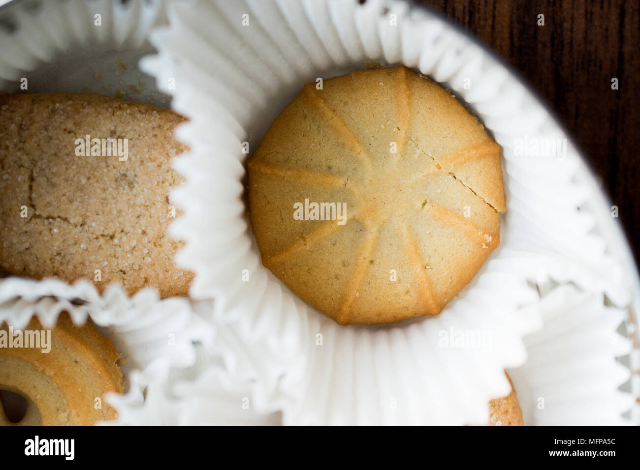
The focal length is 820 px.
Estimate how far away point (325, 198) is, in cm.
15.6
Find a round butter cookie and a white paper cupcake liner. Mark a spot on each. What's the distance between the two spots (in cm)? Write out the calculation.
Round butter cookie: pixel (376, 196), depth: about 15.5 cm
White paper cupcake liner: pixel (575, 364), depth: about 16.1 cm
Offset across the image: about 5.1 cm
Depth offset = 16.1 - 15.5 = 0.6 cm
Total distance = sqrt(offset across the image^2 + depth offset^2) = sqrt(5.1^2 + 0.6^2) = 5.1 cm
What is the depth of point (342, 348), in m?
0.163
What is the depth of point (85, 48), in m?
0.162
